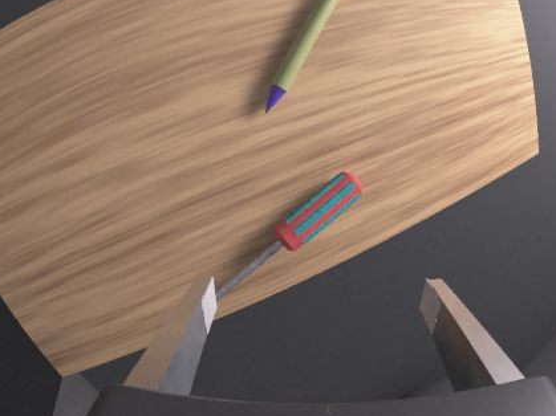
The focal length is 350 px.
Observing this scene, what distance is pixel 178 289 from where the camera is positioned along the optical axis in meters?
0.206

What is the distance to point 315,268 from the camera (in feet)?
0.756

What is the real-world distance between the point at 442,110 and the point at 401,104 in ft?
0.128

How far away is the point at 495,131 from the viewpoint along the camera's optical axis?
24.7 centimetres

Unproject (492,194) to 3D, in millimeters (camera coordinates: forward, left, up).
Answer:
(269, -193, 12)

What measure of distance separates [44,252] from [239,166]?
131 mm

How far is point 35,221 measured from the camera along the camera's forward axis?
0.168 meters

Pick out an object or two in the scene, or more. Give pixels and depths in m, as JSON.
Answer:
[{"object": "screwdriver", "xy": [305, 221], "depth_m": 0.196}, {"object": "pen", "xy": [316, 23], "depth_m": 0.172}]

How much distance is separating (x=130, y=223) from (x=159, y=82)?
8.0 centimetres

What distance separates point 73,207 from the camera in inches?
6.81

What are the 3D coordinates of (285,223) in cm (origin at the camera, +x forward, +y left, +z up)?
(20.0, -0.5, -0.9)

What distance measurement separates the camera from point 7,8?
5.07 inches

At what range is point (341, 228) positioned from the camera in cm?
22.7

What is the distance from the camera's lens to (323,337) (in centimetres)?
25.4

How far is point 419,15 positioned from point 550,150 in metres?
0.222
